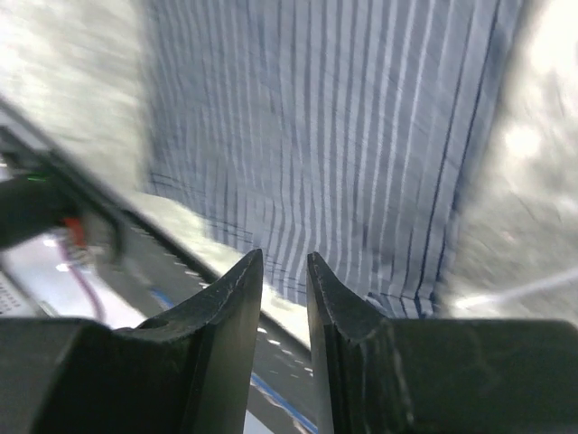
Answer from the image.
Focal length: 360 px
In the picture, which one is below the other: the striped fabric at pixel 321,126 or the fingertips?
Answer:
The fingertips appear below the striped fabric at pixel 321,126 in the picture.
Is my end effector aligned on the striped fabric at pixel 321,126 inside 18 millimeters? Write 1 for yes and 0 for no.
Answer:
0
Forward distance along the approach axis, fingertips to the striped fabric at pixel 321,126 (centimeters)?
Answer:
5.3 centimeters along the approach axis.
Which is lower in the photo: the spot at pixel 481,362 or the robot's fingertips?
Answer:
In the photo, the spot at pixel 481,362 appears lower than the robot's fingertips.
